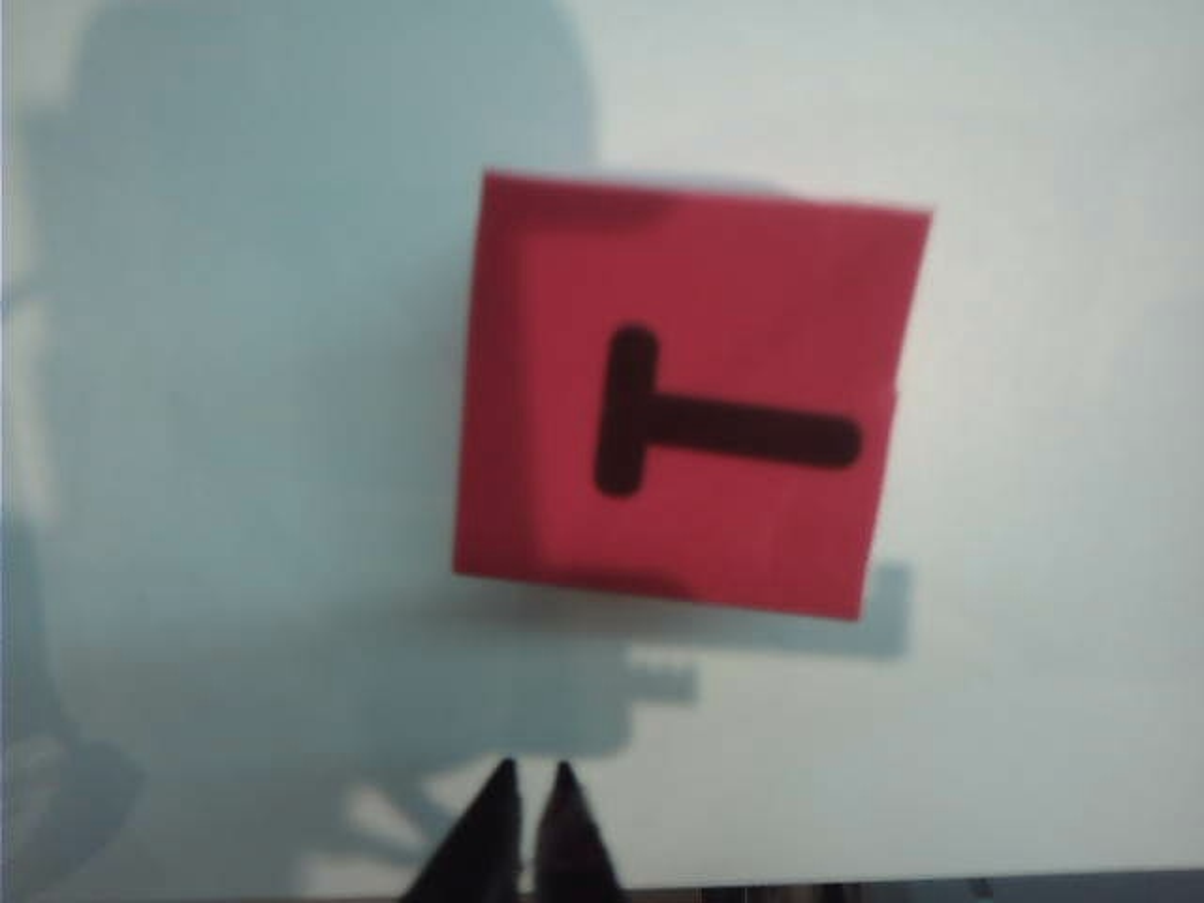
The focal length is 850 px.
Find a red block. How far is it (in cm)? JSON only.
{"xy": [766, 305], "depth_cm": 9.3}
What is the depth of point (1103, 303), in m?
0.139
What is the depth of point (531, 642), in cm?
16.2
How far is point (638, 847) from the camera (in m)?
0.171
